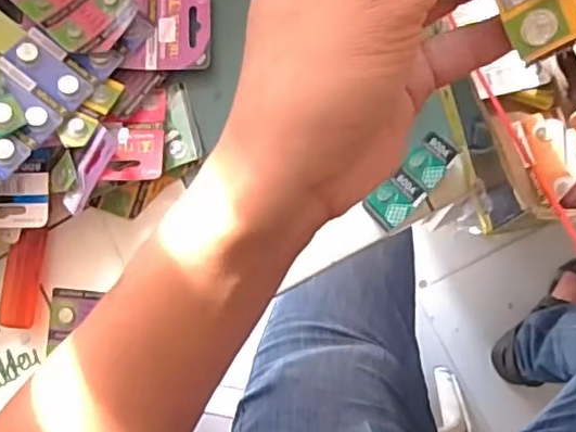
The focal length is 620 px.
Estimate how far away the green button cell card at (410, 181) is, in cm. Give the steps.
Edges: (449, 141), (377, 224)
Physical span ~ 6.0 cm
Span in pixels = sqrt((449 - 377)**2 + (224 - 141)**2) = 110 px
Distance from the camera = focal length * physical span / span in pixels = 620 * 6.0 / 110 = 33.8 cm
